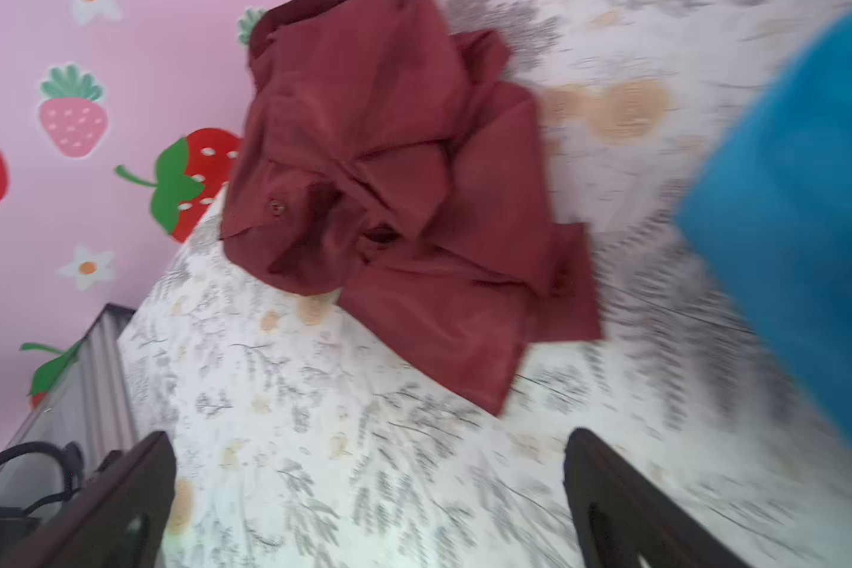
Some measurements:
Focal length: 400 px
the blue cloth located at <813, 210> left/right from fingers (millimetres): 178 to the right
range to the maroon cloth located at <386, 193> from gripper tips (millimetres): 179
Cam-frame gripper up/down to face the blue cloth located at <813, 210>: up
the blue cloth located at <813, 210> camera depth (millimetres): 158
